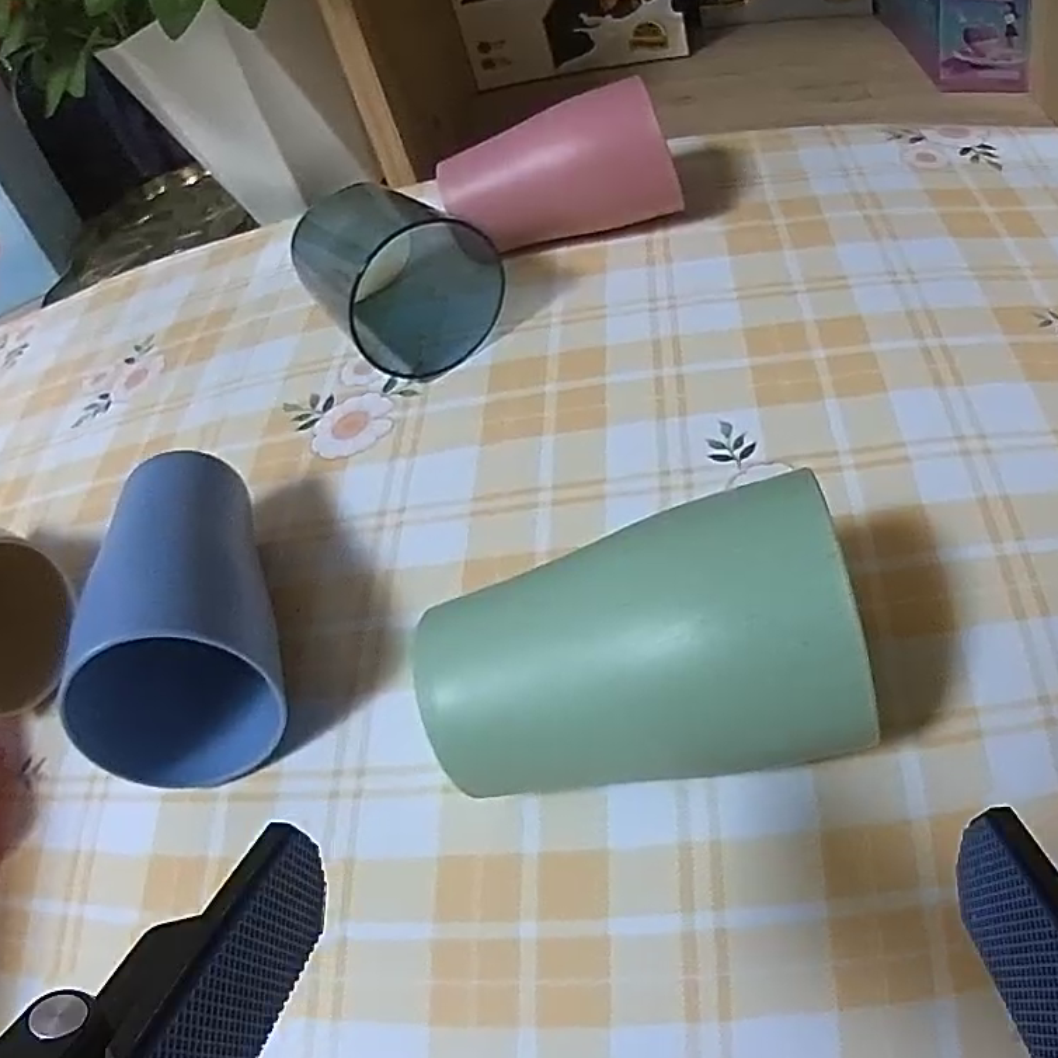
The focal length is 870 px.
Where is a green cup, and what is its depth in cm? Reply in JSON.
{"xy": [698, 639], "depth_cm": 18.9}
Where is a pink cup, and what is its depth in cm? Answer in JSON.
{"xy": [588, 163], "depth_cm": 35.3}
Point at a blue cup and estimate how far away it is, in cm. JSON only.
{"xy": [174, 695], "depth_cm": 26.6}
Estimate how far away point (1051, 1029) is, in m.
0.08
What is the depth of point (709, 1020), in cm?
19.8
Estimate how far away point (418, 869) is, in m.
0.23
